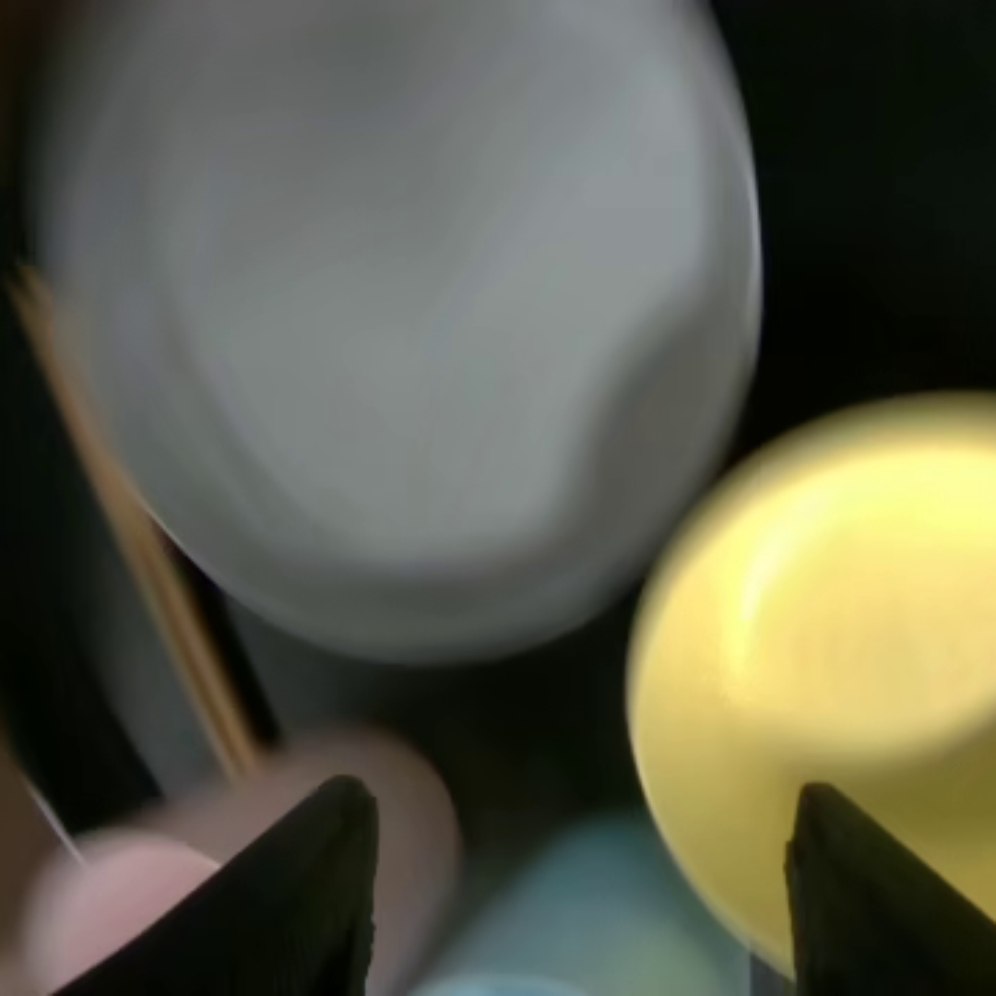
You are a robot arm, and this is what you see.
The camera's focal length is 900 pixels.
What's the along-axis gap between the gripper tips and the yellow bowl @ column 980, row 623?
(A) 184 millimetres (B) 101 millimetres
B
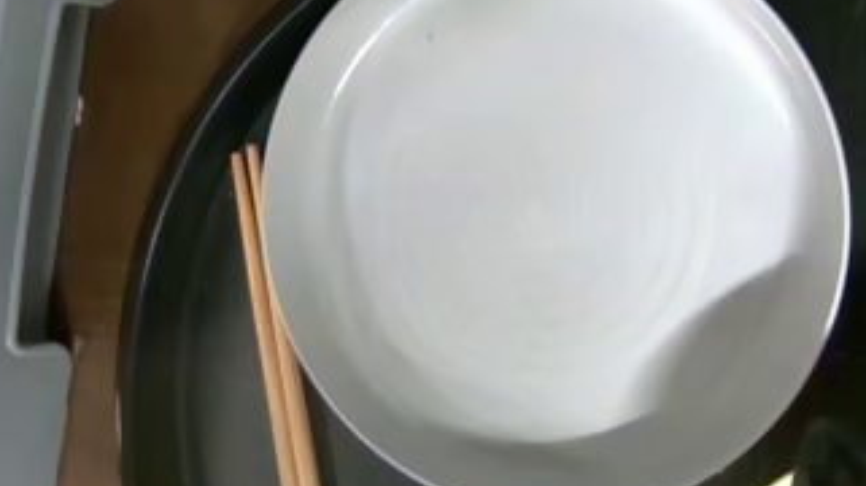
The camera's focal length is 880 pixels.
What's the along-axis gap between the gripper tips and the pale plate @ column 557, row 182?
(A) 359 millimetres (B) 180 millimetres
B
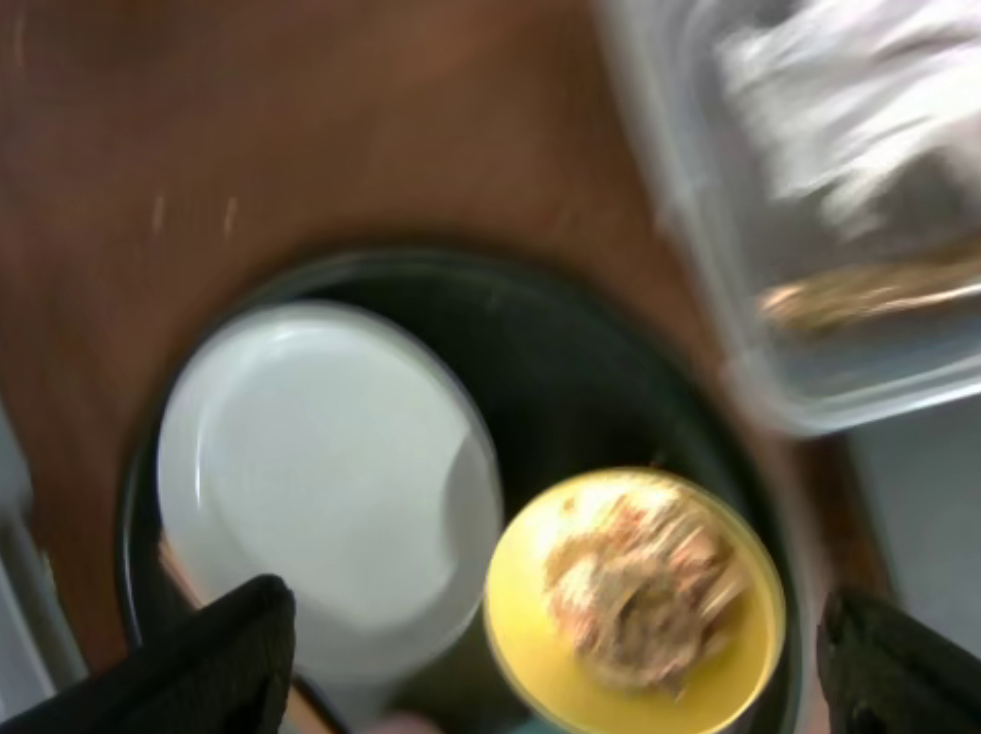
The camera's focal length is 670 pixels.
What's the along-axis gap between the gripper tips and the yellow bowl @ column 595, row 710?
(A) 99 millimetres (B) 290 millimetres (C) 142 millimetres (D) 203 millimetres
C
